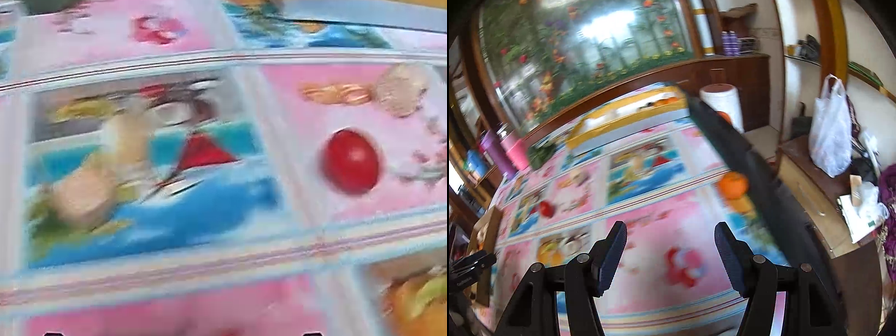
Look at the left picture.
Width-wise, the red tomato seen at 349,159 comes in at 3.3cm.
